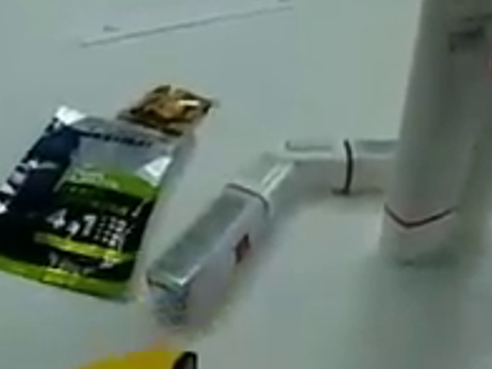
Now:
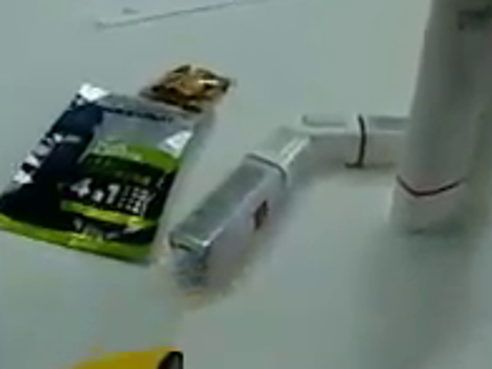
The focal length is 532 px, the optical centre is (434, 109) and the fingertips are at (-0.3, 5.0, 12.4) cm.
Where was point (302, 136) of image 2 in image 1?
[285, 162]
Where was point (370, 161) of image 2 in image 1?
[357, 188]
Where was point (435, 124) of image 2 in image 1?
[424, 149]
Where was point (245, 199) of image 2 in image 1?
[226, 232]
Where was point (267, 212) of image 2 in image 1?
[249, 245]
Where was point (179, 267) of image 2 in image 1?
[158, 305]
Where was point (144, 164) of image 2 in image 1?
[121, 193]
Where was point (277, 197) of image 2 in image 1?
[259, 228]
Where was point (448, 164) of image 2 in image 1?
[438, 191]
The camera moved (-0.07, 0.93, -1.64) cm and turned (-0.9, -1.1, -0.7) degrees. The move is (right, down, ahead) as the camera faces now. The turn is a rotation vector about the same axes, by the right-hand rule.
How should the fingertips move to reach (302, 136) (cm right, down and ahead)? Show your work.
Match in image 1: (285, 162)
Lens distortion: small
Without the rotation = (285, 162) rotated by (0.9, 1.1, 0.7) degrees = (296, 152)
Shift in y = 152 - 136 = 16 px
Pixels from centre = 152 - 109 = 43 px
Depth = (focal length * move down - pixels from centre * move ahead) / shift = (532 * 0.93 - 43 * (-1.64)) / 16 = (494.76 - (-70.52)) / 16 = 565.28 / 16 = 35.3 cm
Right of the camera ≈ -9.0 cm
Down from the camera ≈ 1.9 cm
From the fingertips = (right, down, depth) - fingertips = (-9.0, 1.9, 35.3) - (-0.3, 5.0, 12.4) = (-8.7, -3.1, 22.9) cm
Would the fingertips close on that exact spot? no
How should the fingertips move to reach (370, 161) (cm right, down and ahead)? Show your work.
Match in image 1: (357, 188)
Lens distortion: small
Without the rotation = (357, 188) rotated by (0.9, 1.1, 0.7) degrees = (367, 178)
Shift in y = 178 - 161 = 17 px
Pixels from centre = 178 - 109 = 69 px
Depth = (focal length * move down - pixels from centre * move ahead) / shift = (532 * 0.93 - 69 * (-1.64)) / 17 = (494.76 - (-113.16)) / 17 = 607.92 / 17 = 35.8 cm
Right of the camera = (x - centre x) * depth / focal length = (370 - 434) * 35.8 / 532 = -4.3 cm
Down from the camera = (y - centre y) * depth / focal length = (161 - 109) * 35.8 / 532 = 3.5 cm
From the fingertips = (right, down, depth) - fingertips = (-4.3, 3.5, 35.8) - (-0.3, 5.0, 12.4) = (-4.0, -1.5, 23.4) cm
Would the fingertips close on that exact spot? no
